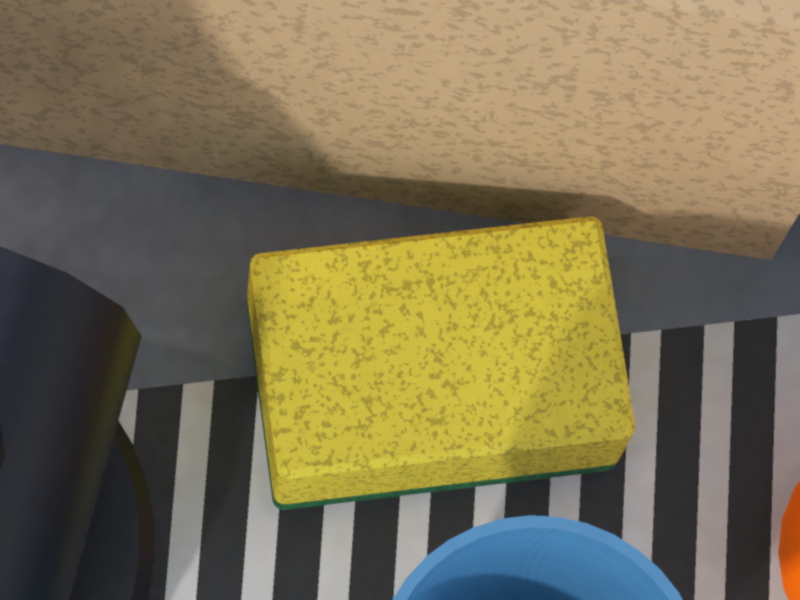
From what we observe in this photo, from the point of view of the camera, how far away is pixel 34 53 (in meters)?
0.84

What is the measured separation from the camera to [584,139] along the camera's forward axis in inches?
33.38

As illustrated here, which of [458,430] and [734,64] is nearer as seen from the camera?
[734,64]

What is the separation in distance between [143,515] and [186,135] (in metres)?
0.11

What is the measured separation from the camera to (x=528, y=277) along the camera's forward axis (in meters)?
0.87

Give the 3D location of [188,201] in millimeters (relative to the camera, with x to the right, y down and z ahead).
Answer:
(-60, -28, 913)

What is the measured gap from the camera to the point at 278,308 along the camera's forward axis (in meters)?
0.86

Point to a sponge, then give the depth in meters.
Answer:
(438, 362), 0.863 meters

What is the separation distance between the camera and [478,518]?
0.89 meters

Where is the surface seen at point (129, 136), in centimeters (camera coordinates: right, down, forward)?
(-7.5, -4.5, 89.3)

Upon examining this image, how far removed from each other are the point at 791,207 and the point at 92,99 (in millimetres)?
191

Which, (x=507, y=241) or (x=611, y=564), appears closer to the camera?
(x=611, y=564)

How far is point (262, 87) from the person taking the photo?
84.3 cm

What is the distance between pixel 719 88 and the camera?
2.627 feet

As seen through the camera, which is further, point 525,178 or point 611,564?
point 525,178

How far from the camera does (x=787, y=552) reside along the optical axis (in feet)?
2.81

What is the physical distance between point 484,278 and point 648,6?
135mm

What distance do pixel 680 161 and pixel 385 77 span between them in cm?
8.6
